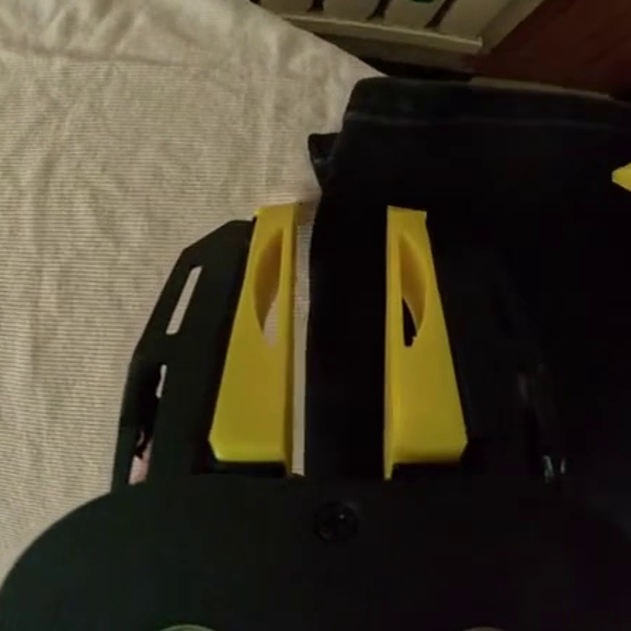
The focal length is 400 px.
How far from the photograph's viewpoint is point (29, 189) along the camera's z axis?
0.183m

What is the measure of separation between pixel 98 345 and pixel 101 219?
66mm

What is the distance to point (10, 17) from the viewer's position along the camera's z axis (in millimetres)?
169

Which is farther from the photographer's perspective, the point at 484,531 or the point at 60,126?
the point at 60,126

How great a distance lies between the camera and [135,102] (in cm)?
19.2

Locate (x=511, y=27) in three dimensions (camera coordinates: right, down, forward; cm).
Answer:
(53.0, -74.3, 79.1)

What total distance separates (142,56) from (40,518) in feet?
0.912

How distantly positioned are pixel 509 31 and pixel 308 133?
103.0 centimetres

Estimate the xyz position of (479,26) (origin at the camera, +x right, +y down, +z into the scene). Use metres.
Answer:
(0.406, -0.686, 0.742)

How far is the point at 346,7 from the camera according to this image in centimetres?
68.0

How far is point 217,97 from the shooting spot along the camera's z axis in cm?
20.1

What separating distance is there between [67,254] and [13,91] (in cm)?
11.1

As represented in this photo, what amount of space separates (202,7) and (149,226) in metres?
0.144

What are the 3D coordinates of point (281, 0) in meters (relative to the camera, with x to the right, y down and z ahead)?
(-0.082, -0.644, 0.654)

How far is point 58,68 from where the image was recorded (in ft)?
0.592

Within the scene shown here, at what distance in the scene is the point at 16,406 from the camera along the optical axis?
0.614 ft

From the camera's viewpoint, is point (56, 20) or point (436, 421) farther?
point (56, 20)

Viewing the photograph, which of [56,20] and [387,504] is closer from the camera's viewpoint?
[387,504]

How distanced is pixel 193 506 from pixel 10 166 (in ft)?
0.740

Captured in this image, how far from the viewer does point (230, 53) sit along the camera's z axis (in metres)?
0.200

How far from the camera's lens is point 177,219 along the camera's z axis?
0.658 feet
